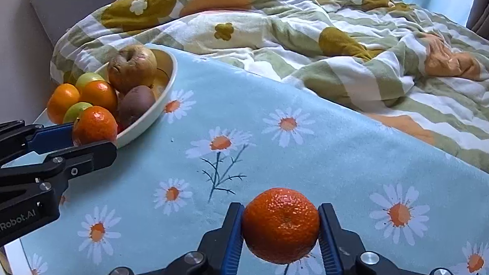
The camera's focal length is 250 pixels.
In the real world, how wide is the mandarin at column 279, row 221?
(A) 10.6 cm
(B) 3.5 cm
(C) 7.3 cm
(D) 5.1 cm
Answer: B
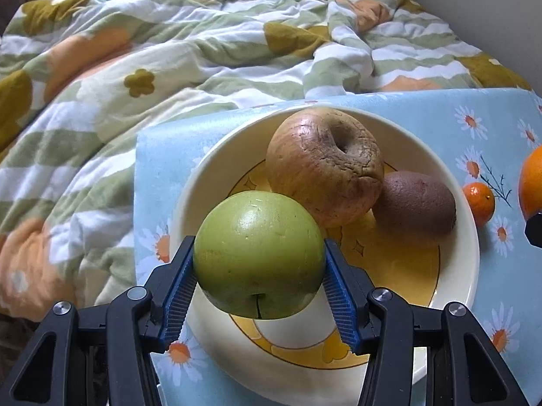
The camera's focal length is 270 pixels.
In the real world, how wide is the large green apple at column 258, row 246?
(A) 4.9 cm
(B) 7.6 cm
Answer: A
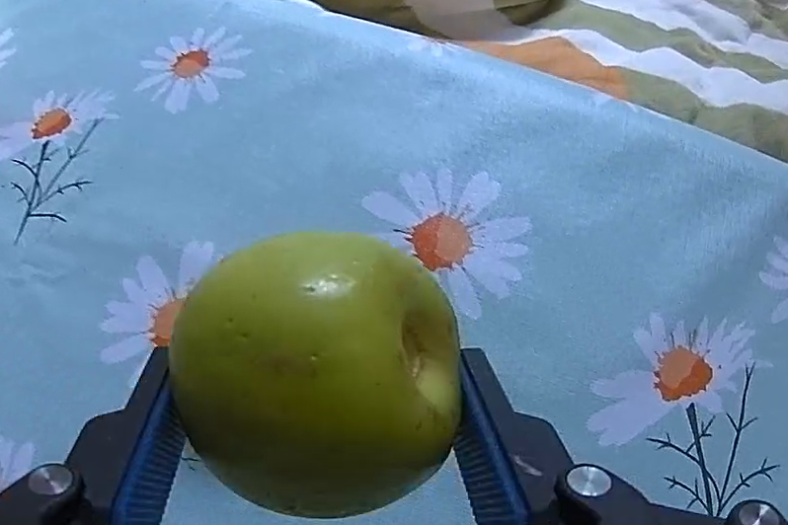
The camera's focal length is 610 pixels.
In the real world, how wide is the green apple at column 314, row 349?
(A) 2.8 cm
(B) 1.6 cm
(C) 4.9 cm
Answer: C
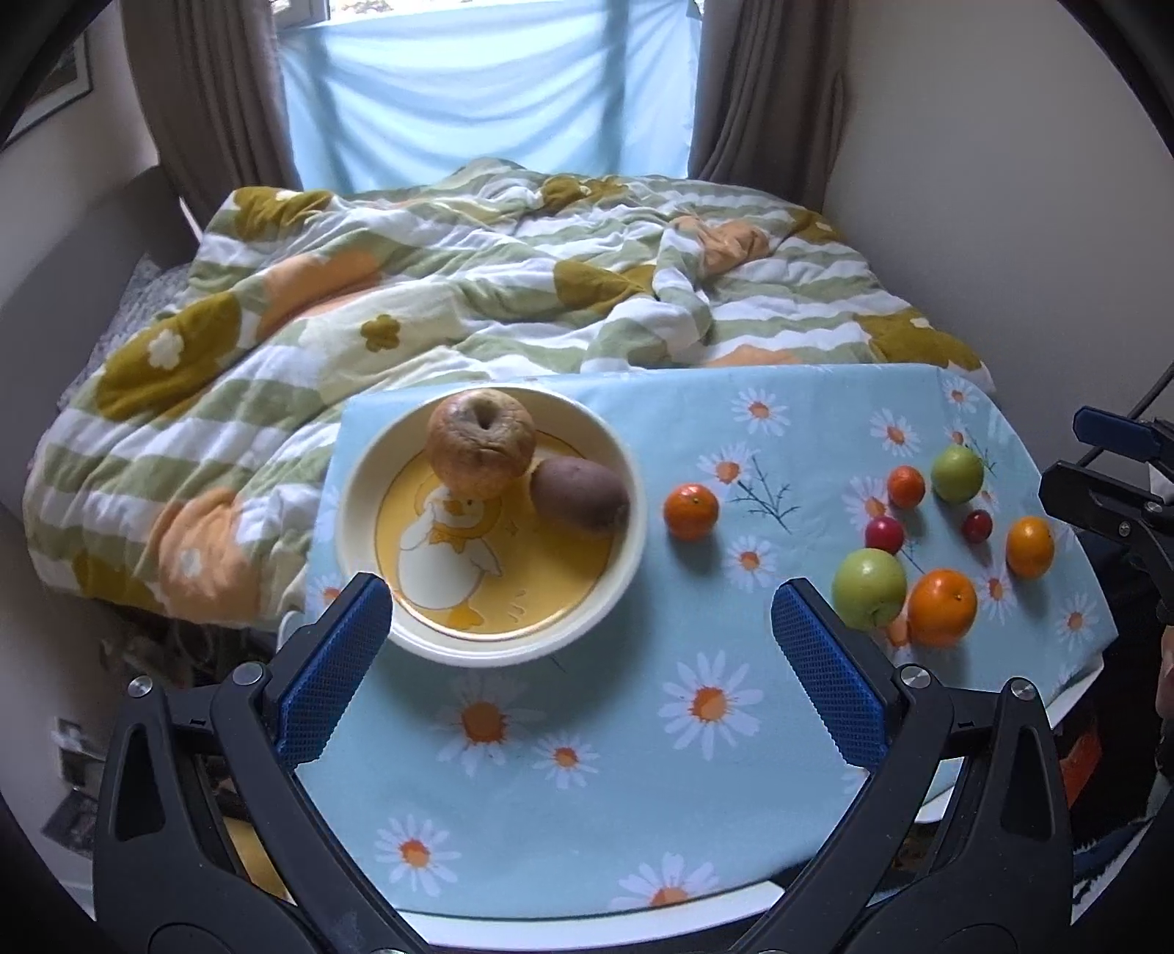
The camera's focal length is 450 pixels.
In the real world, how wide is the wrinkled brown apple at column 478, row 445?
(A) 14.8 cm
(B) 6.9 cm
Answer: B
